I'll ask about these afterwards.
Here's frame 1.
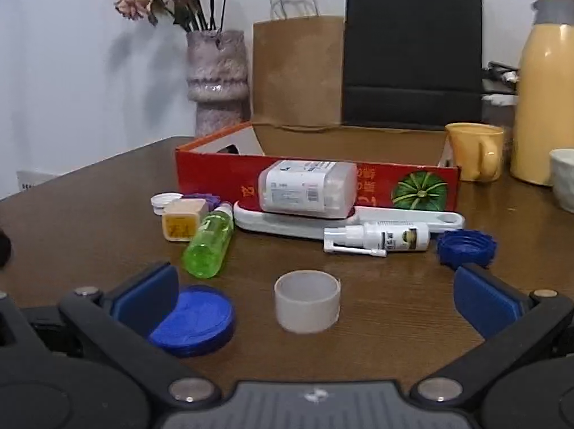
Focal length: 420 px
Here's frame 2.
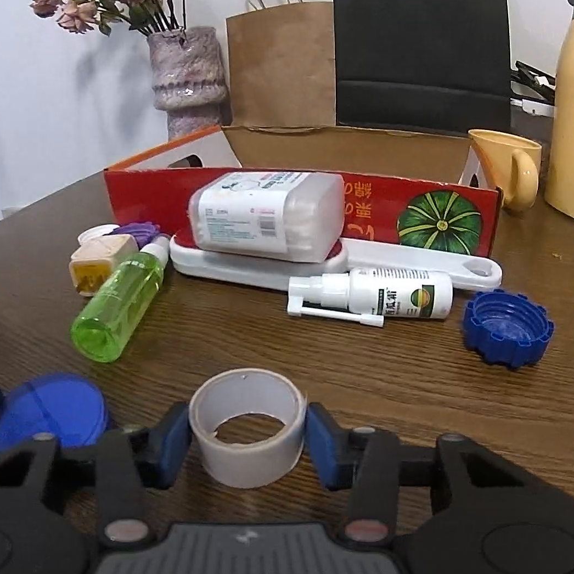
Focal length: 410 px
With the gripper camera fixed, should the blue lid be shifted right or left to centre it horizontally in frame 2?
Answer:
left
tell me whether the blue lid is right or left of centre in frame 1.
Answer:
left
